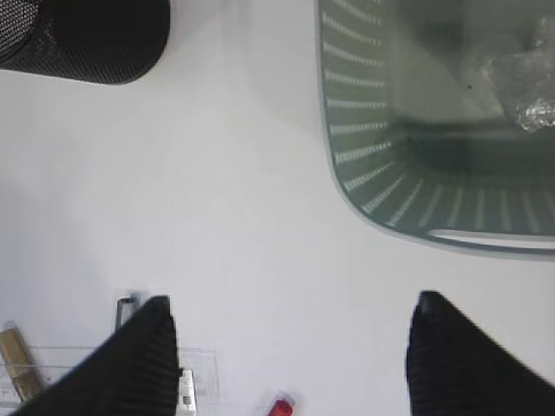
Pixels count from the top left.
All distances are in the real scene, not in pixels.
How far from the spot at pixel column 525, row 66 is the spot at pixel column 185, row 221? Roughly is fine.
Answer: Straight line: 21 centimeters.
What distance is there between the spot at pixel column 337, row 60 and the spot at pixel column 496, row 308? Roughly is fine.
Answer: roughly 16 centimeters
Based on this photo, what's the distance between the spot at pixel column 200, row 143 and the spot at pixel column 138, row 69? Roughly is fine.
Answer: About 6 centimeters apart.
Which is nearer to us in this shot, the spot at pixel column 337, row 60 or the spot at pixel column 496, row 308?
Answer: The nearer one is the spot at pixel column 337, row 60.
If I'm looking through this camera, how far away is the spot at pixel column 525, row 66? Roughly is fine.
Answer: About 24 centimeters.
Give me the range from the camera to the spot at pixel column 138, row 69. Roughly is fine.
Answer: 34 centimeters, roughly.
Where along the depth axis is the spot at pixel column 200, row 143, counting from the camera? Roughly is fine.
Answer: 34 centimeters, roughly.
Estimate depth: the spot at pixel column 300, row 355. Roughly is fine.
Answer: I'd say 34 centimeters.
